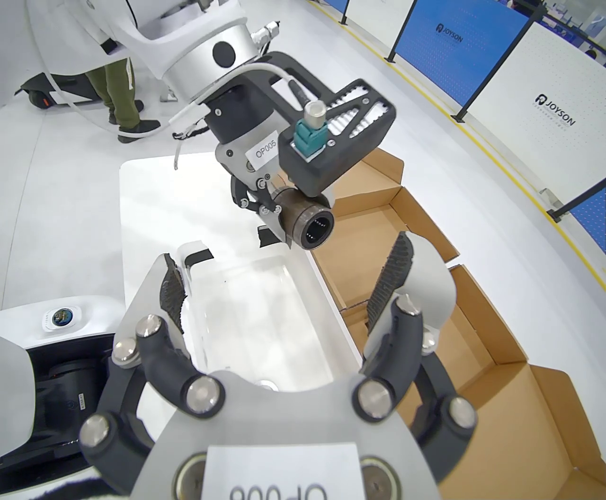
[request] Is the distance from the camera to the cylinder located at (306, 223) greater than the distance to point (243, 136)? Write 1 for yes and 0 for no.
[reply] 1
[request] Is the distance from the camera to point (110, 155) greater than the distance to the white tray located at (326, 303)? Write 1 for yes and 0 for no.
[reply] 1
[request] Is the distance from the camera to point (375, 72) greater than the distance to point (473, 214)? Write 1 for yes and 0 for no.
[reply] 1
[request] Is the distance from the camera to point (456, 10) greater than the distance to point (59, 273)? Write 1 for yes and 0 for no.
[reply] 1
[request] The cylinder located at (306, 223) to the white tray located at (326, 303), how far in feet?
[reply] 0.5
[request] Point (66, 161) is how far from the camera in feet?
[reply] 4.2
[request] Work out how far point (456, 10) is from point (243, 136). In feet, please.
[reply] 12.4
